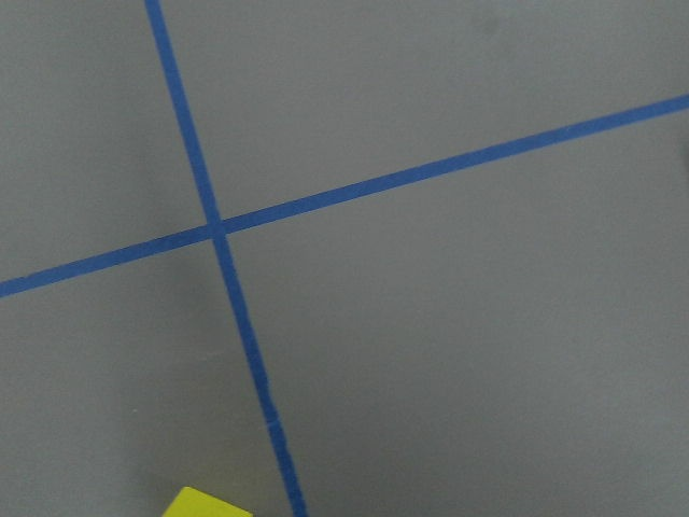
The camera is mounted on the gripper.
Prompt: How much distance lies between pixel <221, 243> and pixel <188, 21>, point to point (cm)? A rough figure will do.
Response: 15

Prompt: What depth would a depth sensor at the camera report for pixel <221, 243> (cm)? A rough figure will do.
Response: 33

Prompt: What's the distance to pixel <14, 172> from the camera position (cm)? A rough figure will do.
Response: 33

Prompt: Estimate the distance that separates pixel <14, 172> and pixel <630, 481>. Give it in cm. A rough figure will do.
Response: 46

